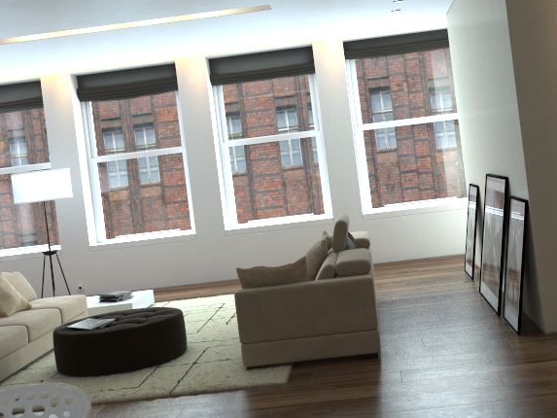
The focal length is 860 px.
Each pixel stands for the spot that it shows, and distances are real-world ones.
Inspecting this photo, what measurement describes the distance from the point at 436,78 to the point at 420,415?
7.43 metres

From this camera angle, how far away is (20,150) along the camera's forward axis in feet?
39.8

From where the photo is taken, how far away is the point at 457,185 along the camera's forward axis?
37.8 feet

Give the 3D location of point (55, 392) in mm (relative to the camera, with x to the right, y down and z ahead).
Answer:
(-735, 605, 2935)

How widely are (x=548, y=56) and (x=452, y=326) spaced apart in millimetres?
2281

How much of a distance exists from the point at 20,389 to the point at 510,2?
4.59m

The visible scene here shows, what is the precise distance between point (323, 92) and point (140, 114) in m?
2.58

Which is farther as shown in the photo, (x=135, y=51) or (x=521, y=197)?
(x=135, y=51)

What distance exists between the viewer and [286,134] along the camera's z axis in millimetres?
11737

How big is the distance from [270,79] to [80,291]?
151 inches

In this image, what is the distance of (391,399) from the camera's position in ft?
17.0

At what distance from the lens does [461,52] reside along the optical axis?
910cm

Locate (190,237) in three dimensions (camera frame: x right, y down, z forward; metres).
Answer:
(-1.17, 0.38, 11.60)

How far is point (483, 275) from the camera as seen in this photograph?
318 inches

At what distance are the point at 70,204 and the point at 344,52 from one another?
4209 mm

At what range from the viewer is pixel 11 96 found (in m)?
12.0

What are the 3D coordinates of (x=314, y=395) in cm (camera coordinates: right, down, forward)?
(23, 117, 549)

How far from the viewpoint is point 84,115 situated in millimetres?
11972

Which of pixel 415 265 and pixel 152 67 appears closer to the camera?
pixel 415 265

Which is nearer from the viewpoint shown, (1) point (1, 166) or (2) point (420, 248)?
(2) point (420, 248)

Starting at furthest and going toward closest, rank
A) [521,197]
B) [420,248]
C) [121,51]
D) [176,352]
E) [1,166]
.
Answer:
[1,166] > [420,248] > [121,51] > [176,352] > [521,197]

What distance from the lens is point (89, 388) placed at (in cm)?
636

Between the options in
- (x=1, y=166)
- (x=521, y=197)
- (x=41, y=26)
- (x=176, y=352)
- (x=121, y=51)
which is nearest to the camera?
(x=521, y=197)
